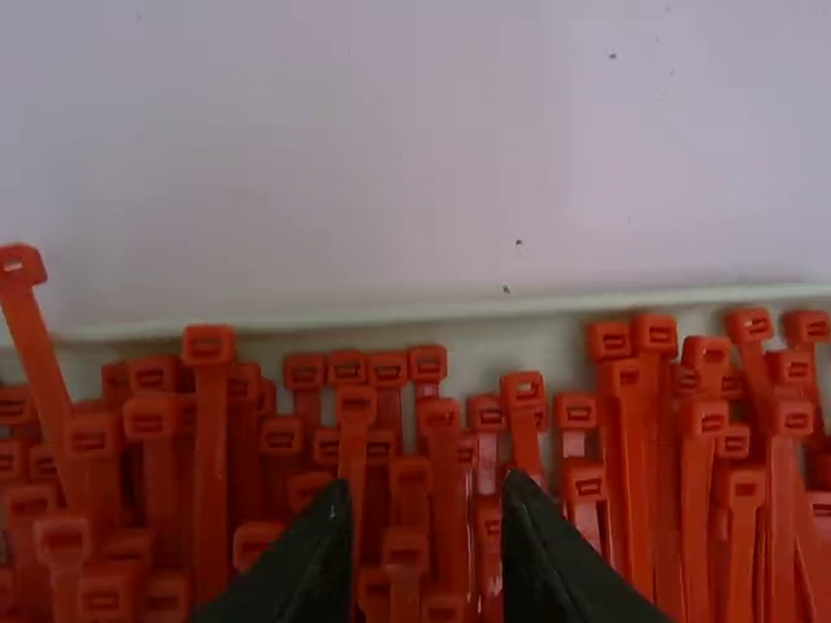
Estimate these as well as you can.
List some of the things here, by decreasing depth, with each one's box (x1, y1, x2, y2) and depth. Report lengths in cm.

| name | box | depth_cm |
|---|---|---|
| red zip tie | [466, 393, 508, 496] | 12.0 |
| red zip tie | [367, 350, 409, 453] | 11.7 |
| red zip tie | [500, 371, 549, 487] | 11.7 |
| red zip tie | [417, 398, 471, 594] | 11.6 |
| red zip tie | [283, 353, 326, 443] | 11.5 |
| red zip tie | [714, 466, 766, 623] | 11.5 |
| red zip tie | [561, 457, 608, 556] | 11.2 |
| red zip tie | [390, 456, 432, 533] | 11.2 |
| red zip tie | [258, 417, 304, 520] | 11.1 |
| red zip tie | [679, 397, 728, 623] | 10.8 |
| red zip tie | [229, 363, 264, 526] | 10.8 |
| red zip tie | [382, 527, 430, 623] | 10.5 |
| red zip tie | [182, 324, 235, 605] | 10.1 |
| red zip tie | [4, 484, 58, 620] | 10.1 |
| red zip tie | [232, 522, 284, 574] | 10.0 |
| red zip tie | [0, 244, 84, 505] | 9.9 |
| red zip tie | [143, 570, 192, 623] | 9.6 |
| red zip tie | [64, 413, 125, 532] | 9.6 |
| red zip tie | [123, 395, 188, 566] | 9.5 |

